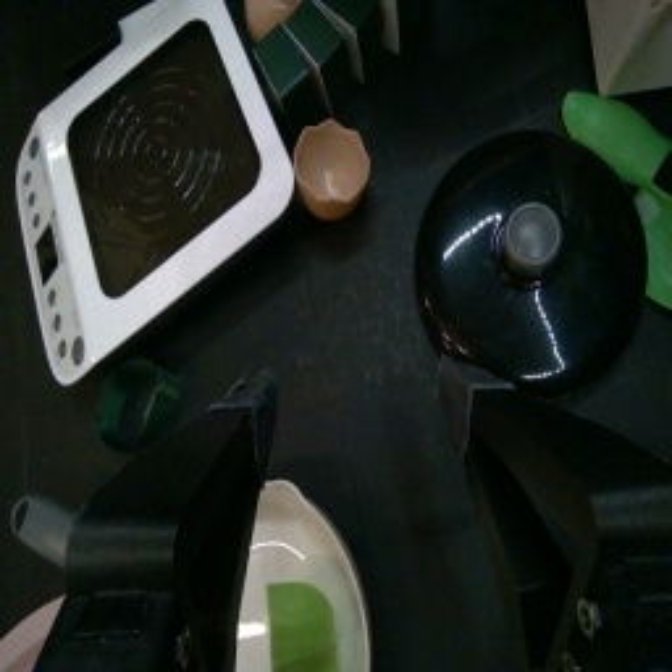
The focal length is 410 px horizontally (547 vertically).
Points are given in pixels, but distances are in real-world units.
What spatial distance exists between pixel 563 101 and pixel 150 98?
10.01 inches

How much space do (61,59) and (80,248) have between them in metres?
0.17

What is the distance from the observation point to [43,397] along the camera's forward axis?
0.27 m

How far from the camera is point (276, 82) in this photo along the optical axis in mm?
239

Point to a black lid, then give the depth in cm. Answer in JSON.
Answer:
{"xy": [539, 255], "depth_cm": 19.4}

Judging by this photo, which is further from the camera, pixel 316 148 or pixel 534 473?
pixel 316 148

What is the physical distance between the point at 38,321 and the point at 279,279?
0.595 ft

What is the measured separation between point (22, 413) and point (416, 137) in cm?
29.3

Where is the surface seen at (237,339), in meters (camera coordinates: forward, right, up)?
(0.251, -0.061, -0.003)

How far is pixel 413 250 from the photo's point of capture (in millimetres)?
239

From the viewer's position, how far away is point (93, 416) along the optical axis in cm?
26.2

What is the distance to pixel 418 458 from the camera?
0.704ft

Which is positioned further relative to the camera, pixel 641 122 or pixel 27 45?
pixel 27 45

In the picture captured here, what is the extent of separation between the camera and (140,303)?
0.24 metres

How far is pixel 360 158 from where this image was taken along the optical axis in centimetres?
23.6

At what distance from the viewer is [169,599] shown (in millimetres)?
69

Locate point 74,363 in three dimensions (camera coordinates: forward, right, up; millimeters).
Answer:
(244, -158, -13)

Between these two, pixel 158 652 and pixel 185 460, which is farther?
pixel 185 460
